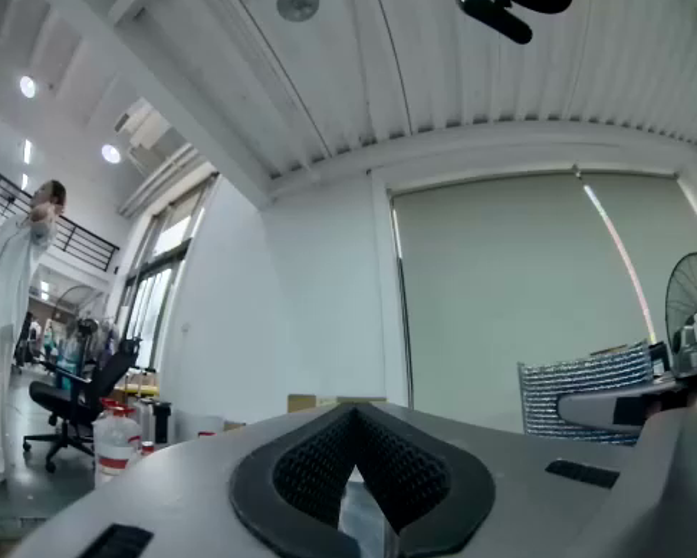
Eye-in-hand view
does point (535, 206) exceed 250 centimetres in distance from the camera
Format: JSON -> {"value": false}
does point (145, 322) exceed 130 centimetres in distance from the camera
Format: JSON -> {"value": true}
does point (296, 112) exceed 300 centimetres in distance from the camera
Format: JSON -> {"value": false}
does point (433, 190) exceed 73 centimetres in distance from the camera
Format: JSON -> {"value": true}
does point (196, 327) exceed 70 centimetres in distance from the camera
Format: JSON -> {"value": true}
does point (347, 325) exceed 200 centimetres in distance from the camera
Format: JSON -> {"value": false}
